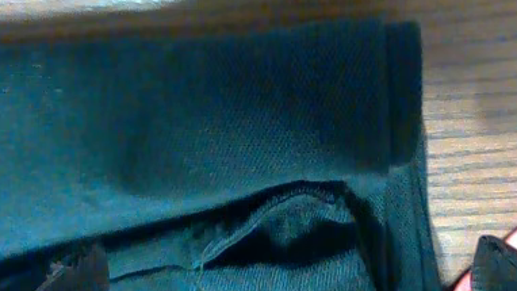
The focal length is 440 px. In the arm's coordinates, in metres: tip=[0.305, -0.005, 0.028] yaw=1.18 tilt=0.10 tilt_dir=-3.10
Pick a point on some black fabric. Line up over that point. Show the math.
Black fabric: pixel (217, 153)
Spot straight below the gripper: (291, 202)
Error right in the picture ≈ -0.019 m
Error up in the picture ≈ 0.017 m
Picture right, in the arm's axes = (cos(yaw), sin(yaw)) = (cos(1.18), sin(1.18)) = (0.381, 0.925)
Picture up, in the arm's axes = (-sin(yaw), cos(yaw)) = (-0.925, 0.381)
Move = error right · picture right + error up · picture up = -0.019 · (0.381, 0.925) + 0.017 · (-0.925, 0.381) = (-0.023, -0.011) m
Goal = tip + move = (0.305, -0.005) + (-0.023, -0.011) = (0.282, -0.016) m
Length of the move = √((-0.023)² + (-0.011)²) = 0.025 m
Lined up before moving (within 0.02 m)? 0.025 ≥ 0.02, so no
